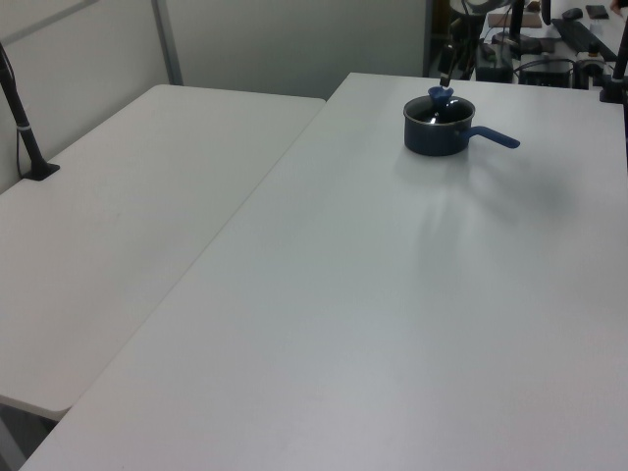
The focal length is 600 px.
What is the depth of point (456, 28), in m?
1.29
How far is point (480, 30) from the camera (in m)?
1.29
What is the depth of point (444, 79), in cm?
135.4
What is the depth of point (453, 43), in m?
1.31
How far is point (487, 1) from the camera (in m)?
1.10
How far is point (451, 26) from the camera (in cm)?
129.4
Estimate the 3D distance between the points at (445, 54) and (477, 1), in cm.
19.6
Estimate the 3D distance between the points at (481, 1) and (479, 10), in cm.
2.5
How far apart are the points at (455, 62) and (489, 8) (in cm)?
21.8
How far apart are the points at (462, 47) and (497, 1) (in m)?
0.23
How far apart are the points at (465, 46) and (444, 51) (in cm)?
5.7
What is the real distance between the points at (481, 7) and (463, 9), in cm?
13.6
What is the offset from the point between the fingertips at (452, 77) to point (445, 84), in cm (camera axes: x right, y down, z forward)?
-2.5, 2.9, -4.0
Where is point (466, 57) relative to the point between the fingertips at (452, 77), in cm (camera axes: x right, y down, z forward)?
3.2, -4.6, -0.1
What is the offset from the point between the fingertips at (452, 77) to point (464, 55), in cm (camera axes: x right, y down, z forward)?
2.8, -5.1, 0.0
